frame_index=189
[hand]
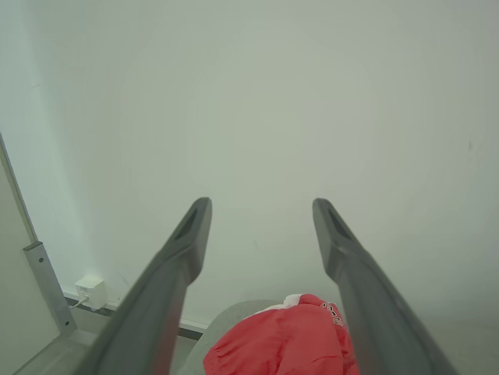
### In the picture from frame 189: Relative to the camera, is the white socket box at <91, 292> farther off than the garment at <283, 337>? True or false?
True

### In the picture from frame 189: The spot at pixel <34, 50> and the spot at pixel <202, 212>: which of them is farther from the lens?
The spot at pixel <34, 50>

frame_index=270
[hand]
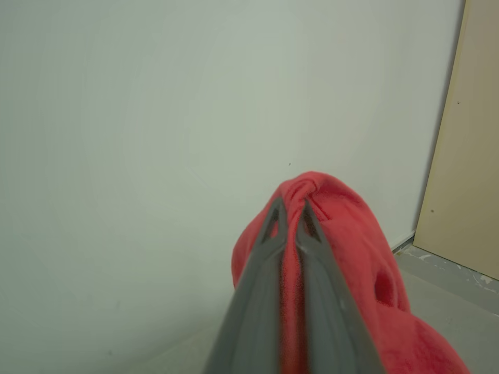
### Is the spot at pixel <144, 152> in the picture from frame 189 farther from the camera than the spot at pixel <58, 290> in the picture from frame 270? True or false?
True

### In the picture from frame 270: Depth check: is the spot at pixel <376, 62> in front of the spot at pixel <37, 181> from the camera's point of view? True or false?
False

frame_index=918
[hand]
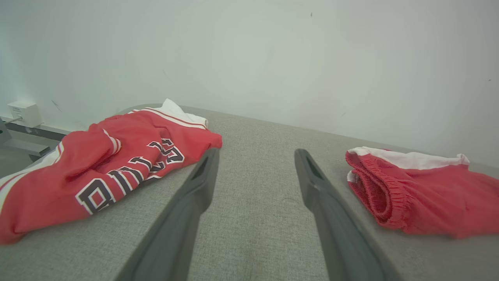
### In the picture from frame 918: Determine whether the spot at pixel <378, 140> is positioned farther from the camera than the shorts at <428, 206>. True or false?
True

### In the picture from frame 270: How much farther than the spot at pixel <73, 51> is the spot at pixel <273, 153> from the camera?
9 inches

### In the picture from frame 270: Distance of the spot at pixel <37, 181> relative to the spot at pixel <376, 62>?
33 inches

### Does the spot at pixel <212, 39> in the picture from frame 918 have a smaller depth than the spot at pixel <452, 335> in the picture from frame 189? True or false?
False

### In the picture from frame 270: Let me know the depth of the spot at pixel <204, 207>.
20 inches

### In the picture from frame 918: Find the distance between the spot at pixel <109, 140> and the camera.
9 inches

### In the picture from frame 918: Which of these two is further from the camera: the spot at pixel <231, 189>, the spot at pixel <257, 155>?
The spot at pixel <257, 155>

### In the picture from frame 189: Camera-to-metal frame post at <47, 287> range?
27 inches

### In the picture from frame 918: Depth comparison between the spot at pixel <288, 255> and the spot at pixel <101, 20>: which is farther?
The spot at pixel <101, 20>

